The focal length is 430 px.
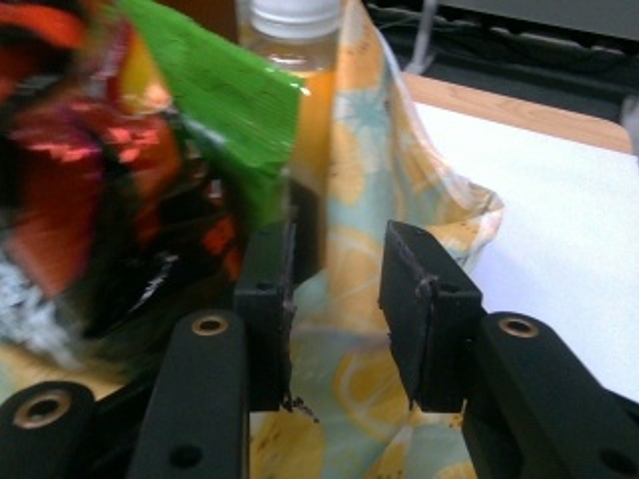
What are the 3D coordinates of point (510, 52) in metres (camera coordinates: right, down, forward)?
(0.767, -0.754, 1.788)

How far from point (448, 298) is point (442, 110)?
0.361m

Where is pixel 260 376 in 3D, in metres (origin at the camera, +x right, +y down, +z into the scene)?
(-0.011, 0.025, 0.079)

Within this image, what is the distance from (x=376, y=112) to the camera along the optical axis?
150 millimetres

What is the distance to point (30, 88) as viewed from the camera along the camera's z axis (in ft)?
0.322

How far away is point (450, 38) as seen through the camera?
181.2 cm

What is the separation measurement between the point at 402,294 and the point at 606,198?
0.993 ft

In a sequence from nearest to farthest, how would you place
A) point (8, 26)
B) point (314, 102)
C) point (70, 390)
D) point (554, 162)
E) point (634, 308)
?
1. point (70, 390)
2. point (8, 26)
3. point (314, 102)
4. point (634, 308)
5. point (554, 162)

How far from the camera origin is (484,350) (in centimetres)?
7.1

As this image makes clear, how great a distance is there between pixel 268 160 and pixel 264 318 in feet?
0.212

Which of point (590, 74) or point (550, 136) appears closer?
point (550, 136)

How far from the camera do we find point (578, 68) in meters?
1.713

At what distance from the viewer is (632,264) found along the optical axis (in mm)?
284

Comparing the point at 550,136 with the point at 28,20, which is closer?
the point at 28,20

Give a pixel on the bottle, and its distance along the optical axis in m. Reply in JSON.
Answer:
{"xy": [302, 40], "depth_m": 0.143}

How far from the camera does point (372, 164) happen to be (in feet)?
0.485

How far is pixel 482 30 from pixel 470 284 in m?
2.105

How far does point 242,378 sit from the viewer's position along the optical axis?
0.060 m
